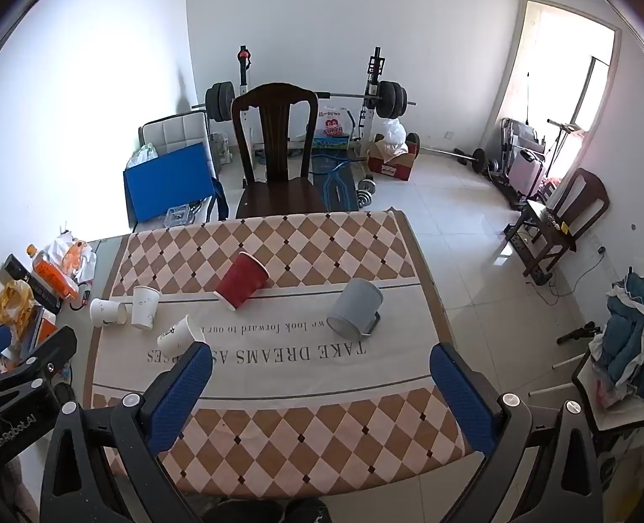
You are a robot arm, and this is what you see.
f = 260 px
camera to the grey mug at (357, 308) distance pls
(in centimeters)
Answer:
about 48.8 centimeters
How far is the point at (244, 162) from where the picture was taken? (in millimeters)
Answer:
about 1266 millimeters
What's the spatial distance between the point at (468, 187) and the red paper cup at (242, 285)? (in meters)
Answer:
about 2.445 meters
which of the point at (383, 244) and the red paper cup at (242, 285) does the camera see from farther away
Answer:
the point at (383, 244)
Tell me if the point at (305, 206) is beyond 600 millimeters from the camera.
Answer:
yes
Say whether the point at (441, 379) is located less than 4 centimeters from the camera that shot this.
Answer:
no
